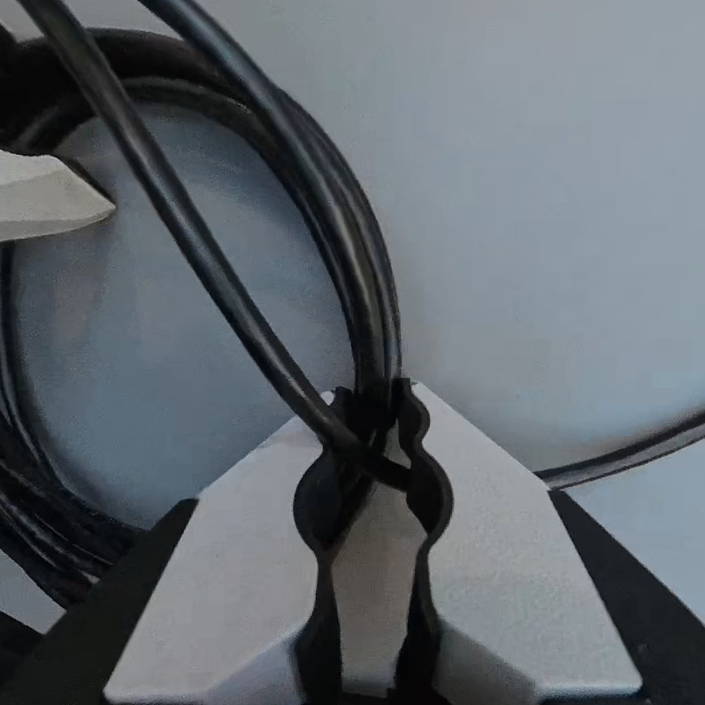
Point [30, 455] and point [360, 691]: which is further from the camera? point [30, 455]
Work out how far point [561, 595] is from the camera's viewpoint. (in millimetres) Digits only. 69
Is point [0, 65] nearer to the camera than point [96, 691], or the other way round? point [96, 691]
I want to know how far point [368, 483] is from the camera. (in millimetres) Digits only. 146
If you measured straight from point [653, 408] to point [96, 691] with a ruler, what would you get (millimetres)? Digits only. 136
